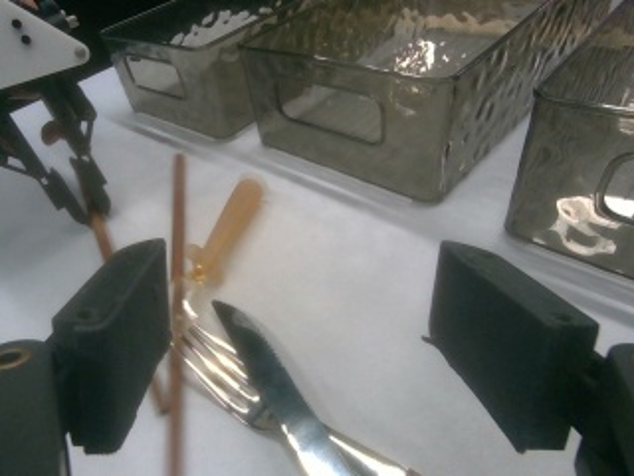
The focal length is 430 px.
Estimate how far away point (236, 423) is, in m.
0.178
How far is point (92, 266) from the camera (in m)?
0.269
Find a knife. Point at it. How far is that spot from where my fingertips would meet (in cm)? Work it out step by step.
Where the fingertips would meet: pixel (294, 271), depth ≈ 11.2 cm
Knife: pixel (304, 429), depth ≈ 16.9 cm
Ahead = object depth - fingertip depth = 16.9 - 11.2 = 5.7 cm
Right of the fingertips ≈ 0.8 cm
Down from the fingertips ≈ 6.6 cm
Distance = sqrt(ahead^2 + right^2 + down^2) = sqrt(5.7^2 + 0.8^2 + 6.6^2) = 8.8 cm
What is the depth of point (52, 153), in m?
0.395
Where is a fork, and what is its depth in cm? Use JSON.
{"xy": [207, 352], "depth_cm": 20.5}
